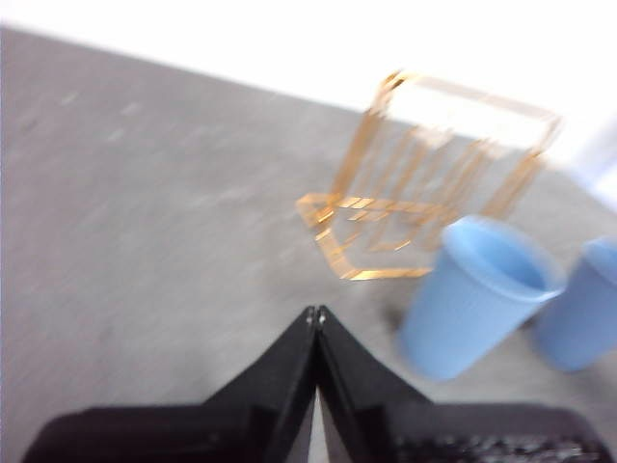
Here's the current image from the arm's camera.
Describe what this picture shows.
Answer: A black gripper points toward a gray speckled surface holding a gold wire rack and two blue cups, all slightly blurry.
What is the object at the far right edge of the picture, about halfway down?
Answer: a blue cup
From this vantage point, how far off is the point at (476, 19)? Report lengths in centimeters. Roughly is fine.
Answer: 83
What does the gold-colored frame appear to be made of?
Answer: metal wire
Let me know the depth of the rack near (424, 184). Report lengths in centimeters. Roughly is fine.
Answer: 65
